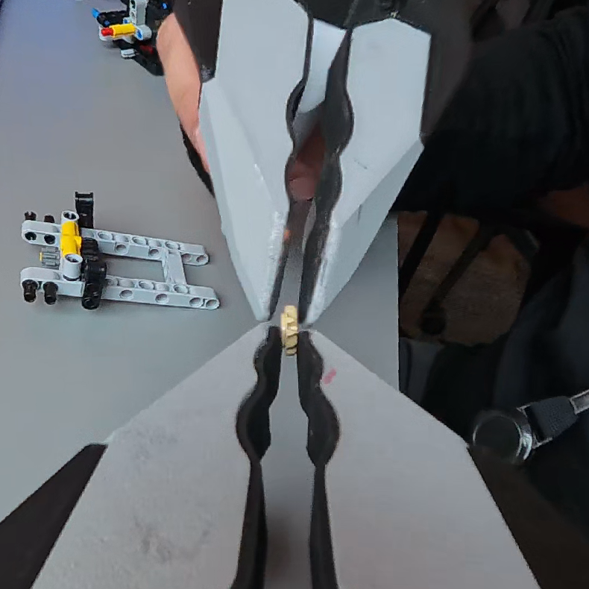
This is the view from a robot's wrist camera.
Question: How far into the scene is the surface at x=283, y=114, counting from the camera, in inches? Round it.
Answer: 7

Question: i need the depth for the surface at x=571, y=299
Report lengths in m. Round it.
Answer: 0.30

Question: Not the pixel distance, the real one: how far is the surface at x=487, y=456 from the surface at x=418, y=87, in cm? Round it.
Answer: 13

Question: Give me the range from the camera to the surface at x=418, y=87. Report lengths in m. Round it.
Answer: 0.19

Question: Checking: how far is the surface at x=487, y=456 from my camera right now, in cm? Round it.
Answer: 9

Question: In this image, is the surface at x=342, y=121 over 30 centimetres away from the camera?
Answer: No

